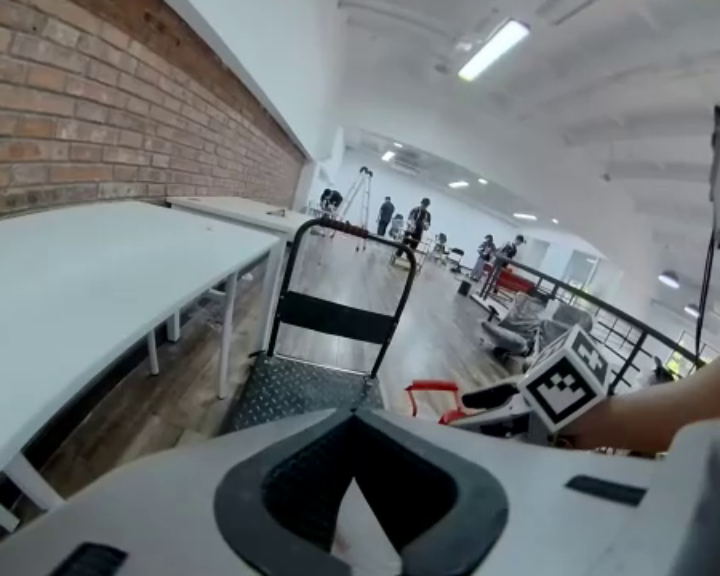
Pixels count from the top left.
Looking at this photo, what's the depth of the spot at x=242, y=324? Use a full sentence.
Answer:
The distance between the lens and the spot at x=242, y=324 is 1.485m.
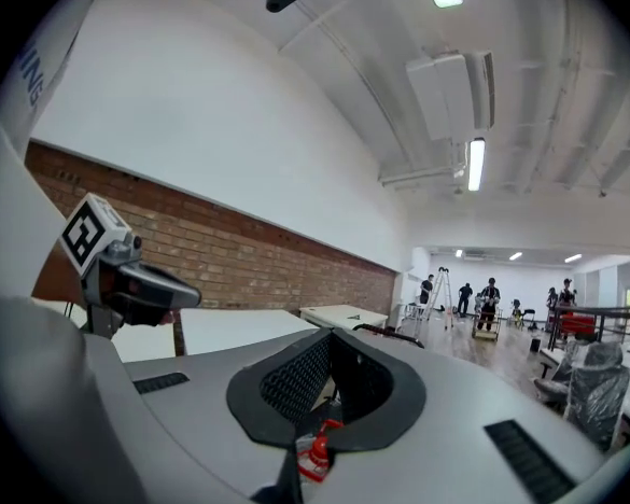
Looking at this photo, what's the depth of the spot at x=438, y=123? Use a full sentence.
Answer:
The distance between the lens and the spot at x=438, y=123 is 1.094m.
